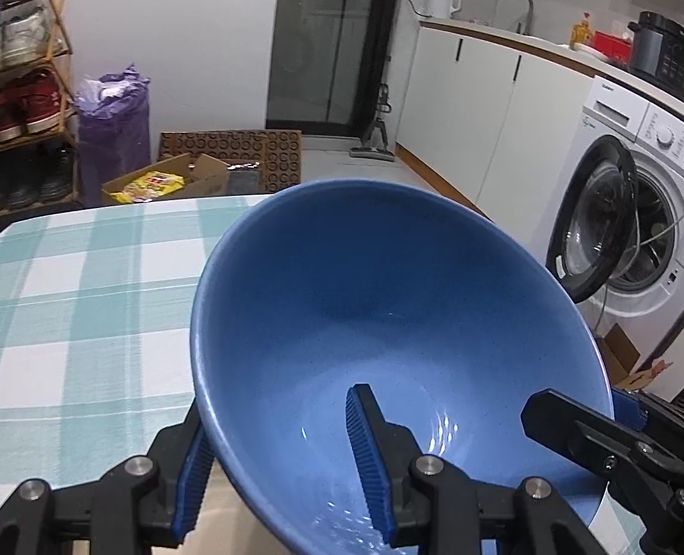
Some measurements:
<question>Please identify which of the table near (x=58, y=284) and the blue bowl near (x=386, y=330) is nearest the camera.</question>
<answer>blue bowl</answer>
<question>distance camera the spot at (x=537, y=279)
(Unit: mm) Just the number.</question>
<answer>170</answer>
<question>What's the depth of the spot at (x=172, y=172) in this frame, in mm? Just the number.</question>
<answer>975</answer>
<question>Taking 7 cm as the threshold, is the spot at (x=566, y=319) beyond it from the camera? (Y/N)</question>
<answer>Y</answer>
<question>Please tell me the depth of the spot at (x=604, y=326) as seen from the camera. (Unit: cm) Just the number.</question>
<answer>94.3</answer>
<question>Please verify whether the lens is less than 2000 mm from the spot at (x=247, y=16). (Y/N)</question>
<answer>Y</answer>
